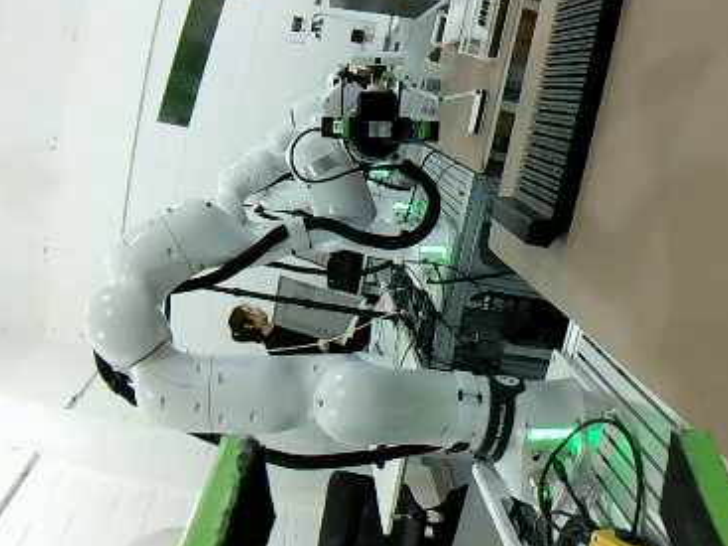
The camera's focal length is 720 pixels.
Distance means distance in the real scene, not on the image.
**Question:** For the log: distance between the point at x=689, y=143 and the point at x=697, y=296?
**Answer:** roughly 0.14 m

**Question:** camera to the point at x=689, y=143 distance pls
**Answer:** It's roughly 0.57 m from the lens.

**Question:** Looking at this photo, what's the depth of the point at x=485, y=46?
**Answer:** The camera is 2.05 m from the point at x=485, y=46.

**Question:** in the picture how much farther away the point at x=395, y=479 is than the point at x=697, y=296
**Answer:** Just about 1.66 m.

